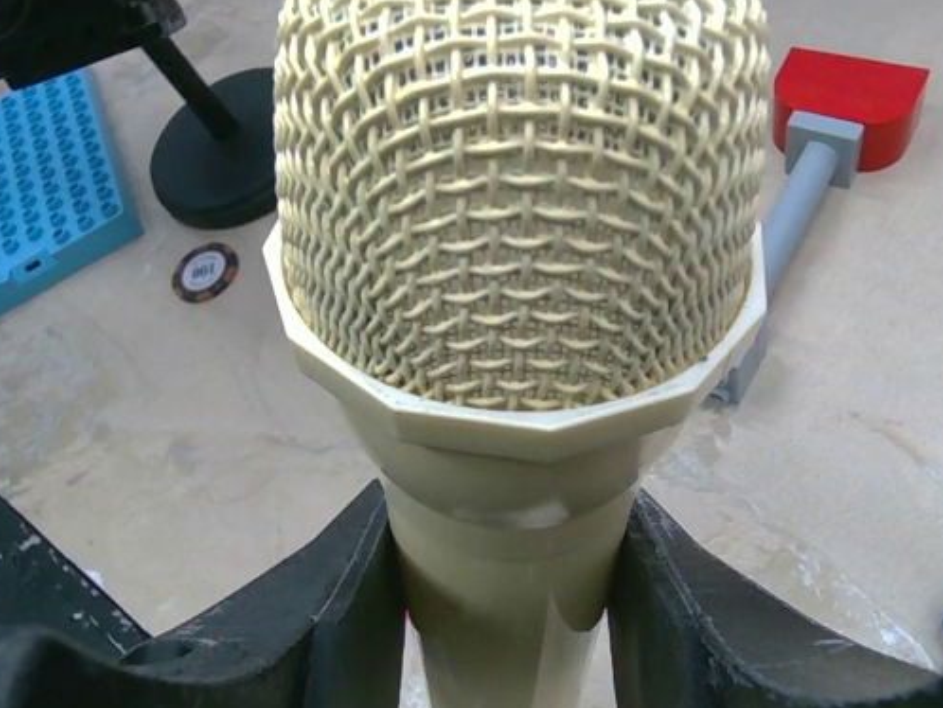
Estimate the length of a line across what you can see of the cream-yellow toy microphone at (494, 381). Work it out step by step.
True size ≈ 3.9 cm
Endpoints: (312, 377), (711, 387)
Size in the image = √((711 − 312)² + (387 − 377)²) = 399 px
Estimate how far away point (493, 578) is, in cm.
10.2
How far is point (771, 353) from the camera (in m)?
0.352
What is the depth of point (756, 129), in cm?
7.4
